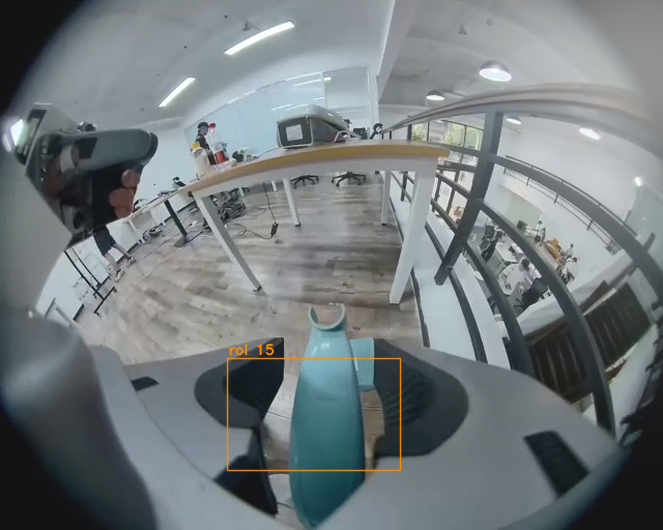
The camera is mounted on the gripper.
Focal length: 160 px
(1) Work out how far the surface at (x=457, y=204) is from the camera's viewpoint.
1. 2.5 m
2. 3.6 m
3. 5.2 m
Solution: 3
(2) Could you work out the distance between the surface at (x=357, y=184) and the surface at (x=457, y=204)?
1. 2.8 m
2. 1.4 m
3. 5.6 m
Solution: 3
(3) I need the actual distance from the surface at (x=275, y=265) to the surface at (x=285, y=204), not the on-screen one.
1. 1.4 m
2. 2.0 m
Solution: 1
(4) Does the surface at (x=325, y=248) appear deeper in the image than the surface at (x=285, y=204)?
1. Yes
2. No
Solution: 2
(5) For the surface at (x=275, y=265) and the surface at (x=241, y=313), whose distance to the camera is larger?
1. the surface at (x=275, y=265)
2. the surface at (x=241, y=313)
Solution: 1
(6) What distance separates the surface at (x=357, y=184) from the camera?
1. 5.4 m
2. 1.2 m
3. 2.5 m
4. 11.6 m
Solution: 3
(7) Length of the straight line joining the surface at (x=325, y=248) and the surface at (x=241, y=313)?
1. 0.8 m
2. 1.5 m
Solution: 1
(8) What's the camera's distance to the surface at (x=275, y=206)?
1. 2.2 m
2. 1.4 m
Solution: 1
